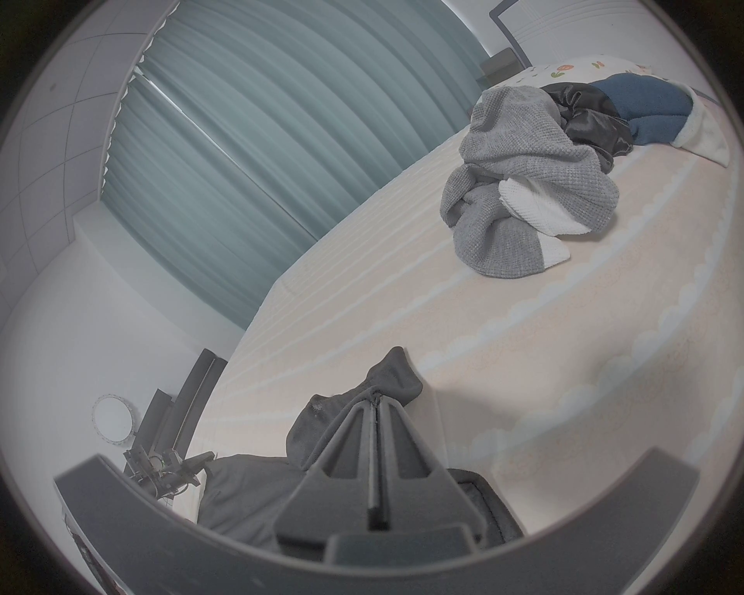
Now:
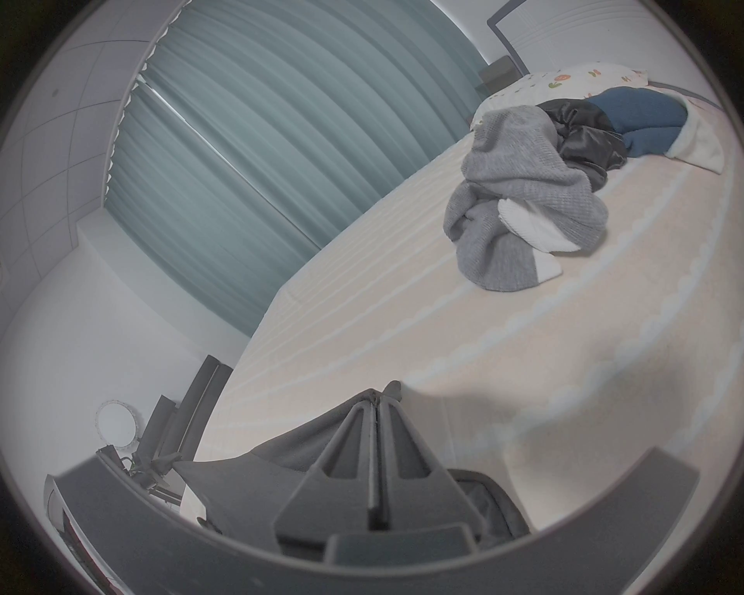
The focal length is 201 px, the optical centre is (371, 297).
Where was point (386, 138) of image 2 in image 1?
[385, 129]
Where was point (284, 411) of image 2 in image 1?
[271, 406]
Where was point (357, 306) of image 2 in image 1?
[349, 297]
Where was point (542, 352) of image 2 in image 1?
[551, 346]
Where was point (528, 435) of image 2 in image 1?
[534, 443]
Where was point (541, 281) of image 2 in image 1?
[547, 267]
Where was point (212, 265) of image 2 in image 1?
[208, 258]
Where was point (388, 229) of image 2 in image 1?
[384, 219]
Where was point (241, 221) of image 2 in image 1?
[238, 214]
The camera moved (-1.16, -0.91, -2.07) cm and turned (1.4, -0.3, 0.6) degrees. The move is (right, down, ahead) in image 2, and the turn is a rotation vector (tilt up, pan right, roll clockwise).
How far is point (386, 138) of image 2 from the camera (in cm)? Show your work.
In image 1: (385, 129)
Lens distortion: too large to triangulate
Depth by eye ≈ 103.4 cm
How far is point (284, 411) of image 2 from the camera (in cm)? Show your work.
In image 1: (271, 406)
Lens distortion: too large to triangulate
Depth by eye ≈ 32.9 cm
